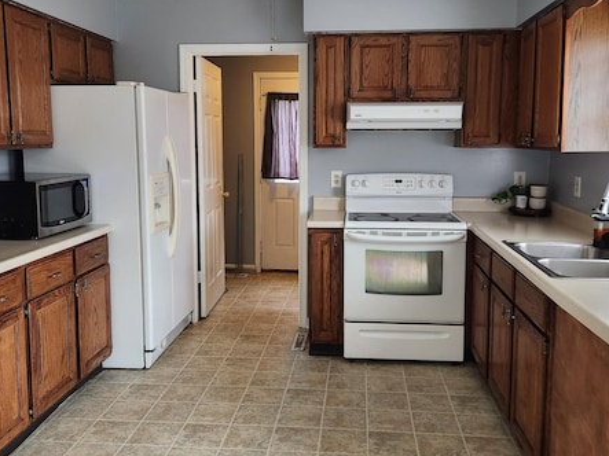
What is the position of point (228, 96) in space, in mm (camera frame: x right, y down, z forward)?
(-776, -1350, 5862)

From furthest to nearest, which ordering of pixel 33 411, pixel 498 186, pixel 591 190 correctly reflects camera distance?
1. pixel 498 186
2. pixel 591 190
3. pixel 33 411

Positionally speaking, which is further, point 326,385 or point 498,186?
point 498,186

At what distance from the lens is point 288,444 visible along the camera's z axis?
2.65 m

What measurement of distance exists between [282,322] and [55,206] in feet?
6.70

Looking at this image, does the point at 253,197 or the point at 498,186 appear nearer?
the point at 498,186

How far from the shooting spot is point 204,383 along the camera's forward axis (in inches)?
130

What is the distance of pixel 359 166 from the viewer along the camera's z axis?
4078 millimetres

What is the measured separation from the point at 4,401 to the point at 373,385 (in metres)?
1.87

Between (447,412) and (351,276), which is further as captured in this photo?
(351,276)

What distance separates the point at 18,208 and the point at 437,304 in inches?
93.8

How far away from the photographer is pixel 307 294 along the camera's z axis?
167 inches

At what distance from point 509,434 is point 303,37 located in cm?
284

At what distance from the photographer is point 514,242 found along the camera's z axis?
110 inches

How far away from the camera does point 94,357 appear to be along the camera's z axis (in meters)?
3.22

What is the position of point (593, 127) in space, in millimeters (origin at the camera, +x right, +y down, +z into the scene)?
(1439, -505, 2851)

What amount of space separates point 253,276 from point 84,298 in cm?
288

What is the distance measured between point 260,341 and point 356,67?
6.44 feet

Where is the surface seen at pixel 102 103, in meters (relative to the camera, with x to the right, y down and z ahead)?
(-1.14, -0.70, 3.23)

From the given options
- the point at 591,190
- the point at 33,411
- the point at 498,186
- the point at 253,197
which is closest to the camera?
the point at 33,411

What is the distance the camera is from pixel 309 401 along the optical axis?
10.1ft

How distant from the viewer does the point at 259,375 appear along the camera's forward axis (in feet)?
11.2

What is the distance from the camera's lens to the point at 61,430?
2.76m
